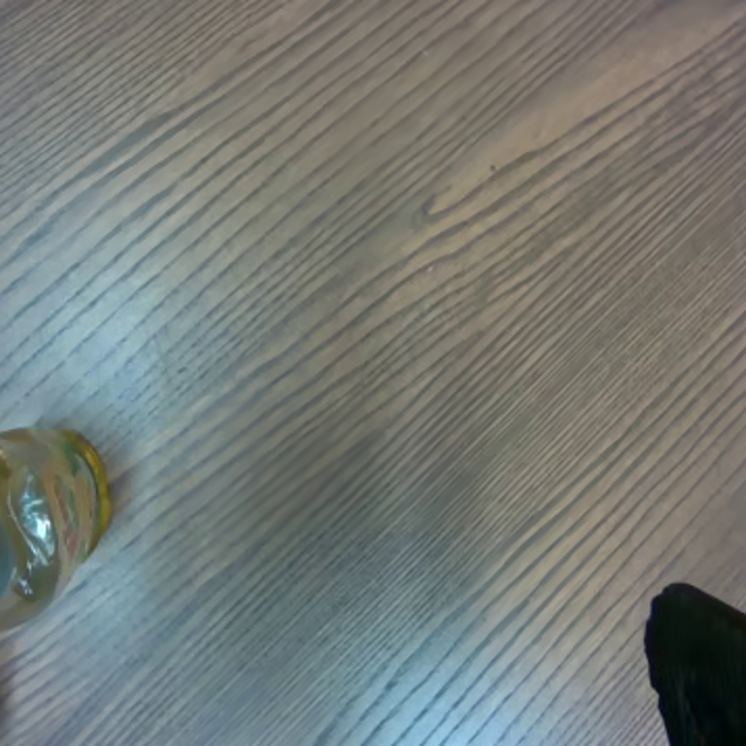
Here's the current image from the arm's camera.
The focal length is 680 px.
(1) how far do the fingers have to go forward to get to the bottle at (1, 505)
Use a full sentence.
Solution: The forward offset of the bottle at (1, 505) from the gripper's fingertips along the approach axis is 3.8 inches.
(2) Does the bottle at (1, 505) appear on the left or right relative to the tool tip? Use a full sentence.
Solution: The side of the gripper that the bottle at (1, 505) is on is the left.
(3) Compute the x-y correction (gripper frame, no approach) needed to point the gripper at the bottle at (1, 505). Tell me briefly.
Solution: Move 3.9 inches left and 2.1 inches down.
